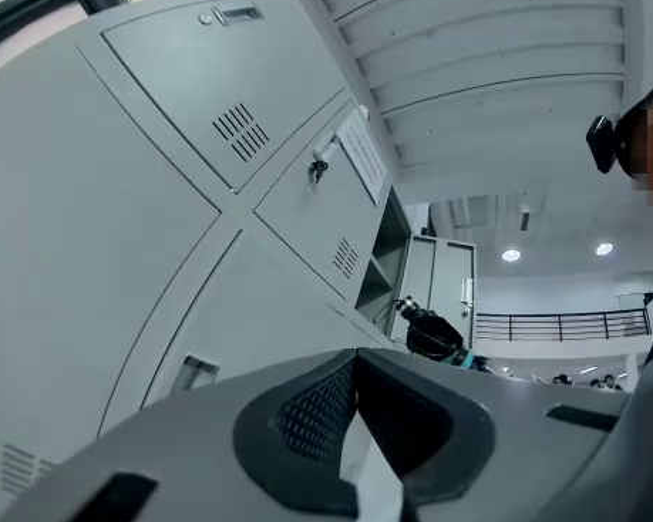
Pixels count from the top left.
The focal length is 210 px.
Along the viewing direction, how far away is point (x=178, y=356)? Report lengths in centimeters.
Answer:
19.4 centimeters
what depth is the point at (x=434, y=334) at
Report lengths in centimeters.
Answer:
35.4 centimeters
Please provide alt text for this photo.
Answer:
A tilted wrist-camera view shows a dark gripper in front of pale grey metal cabinets in a bright room with a white ceiling.
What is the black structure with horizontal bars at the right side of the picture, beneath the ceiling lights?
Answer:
It is a black metal railing.
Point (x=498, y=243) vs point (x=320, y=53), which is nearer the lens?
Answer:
point (x=320, y=53)
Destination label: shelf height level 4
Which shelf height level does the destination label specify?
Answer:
The destination label specifies shelf height level 4.
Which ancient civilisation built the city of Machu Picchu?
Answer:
Machu Picchu was built by the Inca civilisation in the fifteenth century.
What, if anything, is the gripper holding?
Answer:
Nothing visible.
